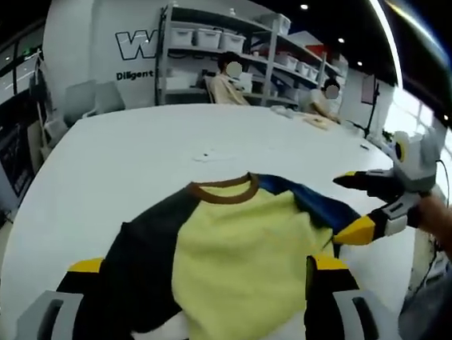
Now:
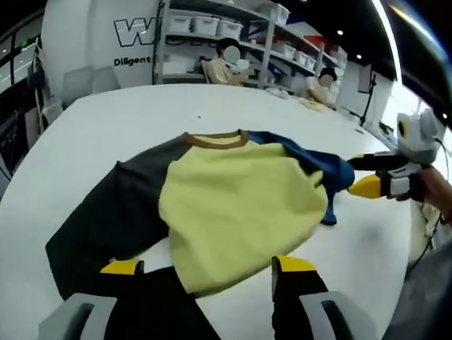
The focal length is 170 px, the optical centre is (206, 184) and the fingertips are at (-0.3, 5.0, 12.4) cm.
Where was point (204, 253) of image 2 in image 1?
[215, 332]
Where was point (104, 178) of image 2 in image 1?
[111, 247]
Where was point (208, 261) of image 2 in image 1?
[218, 338]
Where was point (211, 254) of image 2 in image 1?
[221, 332]
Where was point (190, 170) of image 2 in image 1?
[199, 235]
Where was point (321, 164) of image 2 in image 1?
[331, 220]
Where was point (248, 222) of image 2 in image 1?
[258, 295]
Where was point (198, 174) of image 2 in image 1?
[207, 240]
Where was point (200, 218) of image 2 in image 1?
[210, 295]
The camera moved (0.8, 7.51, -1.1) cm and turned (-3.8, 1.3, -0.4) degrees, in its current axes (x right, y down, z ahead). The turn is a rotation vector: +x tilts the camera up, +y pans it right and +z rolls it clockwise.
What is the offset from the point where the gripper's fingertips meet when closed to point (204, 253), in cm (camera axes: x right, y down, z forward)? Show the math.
Same point in image 1: (215, 332)
Lens distortion: too large to triangulate
Depth: about 13.6 cm
Right of the camera: about -0.2 cm
Down from the camera: about 5.9 cm
From the fingertips = (right, down, depth) - fingertips = (-0.2, 5.9, 13.6) - (-0.3, 5.0, 12.4) = (0.1, 0.9, 1.2) cm
Would the fingertips close on that exact spot? maybe
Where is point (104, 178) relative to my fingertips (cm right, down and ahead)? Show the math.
Same point in image 1: (111, 247)
Lens distortion: too large to triangulate
Depth: about 19.4 cm
Right of the camera: about -13.5 cm
Down from the camera: about -0.7 cm
From the fingertips = (right, down, depth) - fingertips = (-13.5, -0.7, 19.4) - (-0.3, 5.0, 12.4) = (-13.2, -5.7, 7.0) cm
Would the fingertips close on that exact spot? no
